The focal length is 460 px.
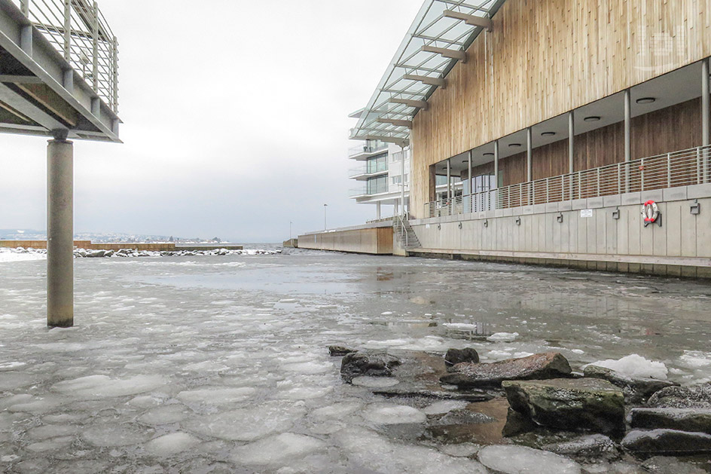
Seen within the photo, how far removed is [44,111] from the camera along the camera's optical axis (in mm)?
5227

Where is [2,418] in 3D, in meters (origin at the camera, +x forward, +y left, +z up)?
(3.03, 2.31, -1.19)

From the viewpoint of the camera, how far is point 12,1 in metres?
3.71

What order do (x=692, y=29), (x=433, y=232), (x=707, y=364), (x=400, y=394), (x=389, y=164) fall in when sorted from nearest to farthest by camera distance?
(x=400, y=394) → (x=707, y=364) → (x=692, y=29) → (x=433, y=232) → (x=389, y=164)

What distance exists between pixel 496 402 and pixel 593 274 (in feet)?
48.2

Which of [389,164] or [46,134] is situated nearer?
[46,134]

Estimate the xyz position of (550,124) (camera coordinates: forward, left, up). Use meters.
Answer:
(22.55, -9.47, 5.46)

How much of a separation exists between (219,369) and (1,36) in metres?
3.14

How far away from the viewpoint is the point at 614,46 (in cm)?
1736

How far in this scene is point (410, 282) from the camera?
13.0 meters

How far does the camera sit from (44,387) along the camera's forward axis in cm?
369

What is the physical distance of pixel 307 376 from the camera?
3988 mm

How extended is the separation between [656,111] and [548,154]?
7.36 meters

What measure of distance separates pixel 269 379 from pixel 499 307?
5331 mm

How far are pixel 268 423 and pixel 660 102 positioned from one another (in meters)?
21.6

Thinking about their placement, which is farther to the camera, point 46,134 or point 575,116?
point 575,116

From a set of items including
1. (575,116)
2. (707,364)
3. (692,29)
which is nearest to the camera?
(707,364)

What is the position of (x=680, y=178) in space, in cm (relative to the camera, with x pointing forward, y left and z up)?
(1781, -1249, 226)

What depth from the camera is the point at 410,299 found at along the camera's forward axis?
921 cm

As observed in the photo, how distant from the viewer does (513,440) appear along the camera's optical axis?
8.69ft

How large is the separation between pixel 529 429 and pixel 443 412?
1.83 ft

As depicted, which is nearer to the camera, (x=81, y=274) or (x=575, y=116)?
(x=81, y=274)

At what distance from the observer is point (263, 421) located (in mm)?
2973
